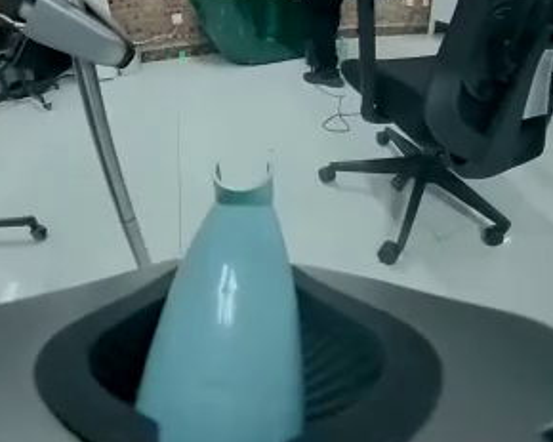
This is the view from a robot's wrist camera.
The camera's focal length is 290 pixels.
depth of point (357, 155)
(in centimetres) 124.3 centimetres
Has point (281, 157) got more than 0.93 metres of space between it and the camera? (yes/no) Yes
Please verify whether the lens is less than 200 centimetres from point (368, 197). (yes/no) Yes
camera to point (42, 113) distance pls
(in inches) 61.1 inches
